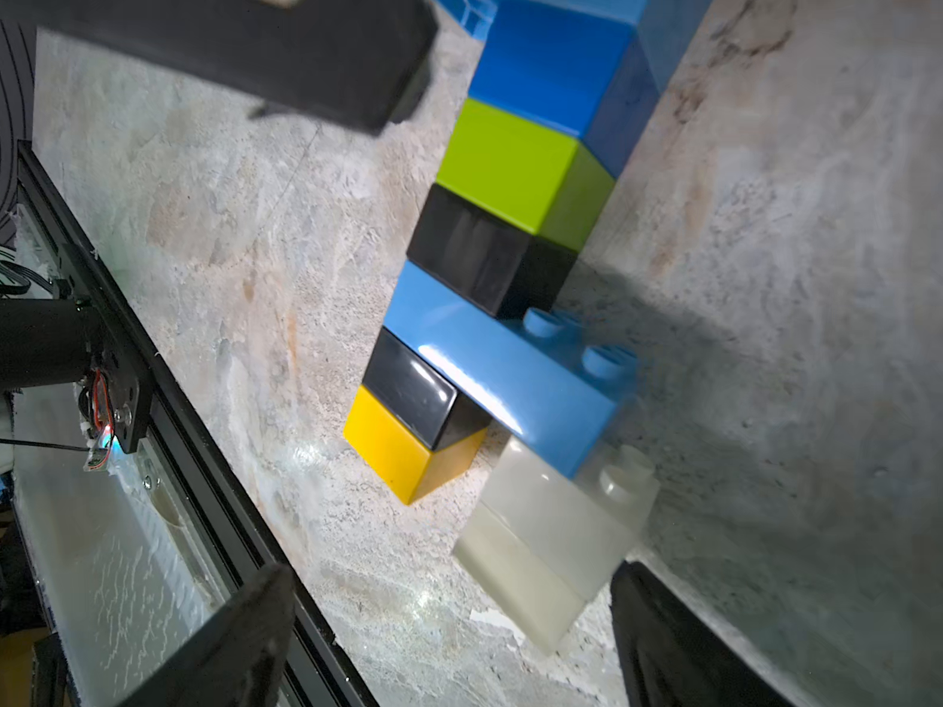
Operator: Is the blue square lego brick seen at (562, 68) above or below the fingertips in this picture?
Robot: above
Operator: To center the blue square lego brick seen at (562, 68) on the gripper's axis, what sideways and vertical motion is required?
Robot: 22 millimeters to the right, 99 millimeters up
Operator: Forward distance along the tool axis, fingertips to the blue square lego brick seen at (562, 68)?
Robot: approximately 31 millimeters
